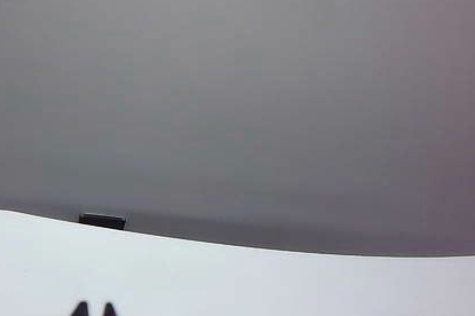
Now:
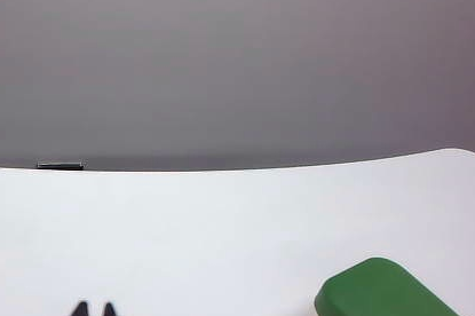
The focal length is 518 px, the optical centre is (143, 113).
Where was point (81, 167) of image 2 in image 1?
[125, 223]
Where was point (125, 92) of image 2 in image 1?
[176, 152]
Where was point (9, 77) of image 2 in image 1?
[67, 126]
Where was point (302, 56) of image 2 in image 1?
[358, 137]
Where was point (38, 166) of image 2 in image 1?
[81, 215]
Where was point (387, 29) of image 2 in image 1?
[448, 119]
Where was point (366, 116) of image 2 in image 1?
[420, 205]
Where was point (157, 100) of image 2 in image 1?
[206, 164]
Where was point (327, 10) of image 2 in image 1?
[388, 95]
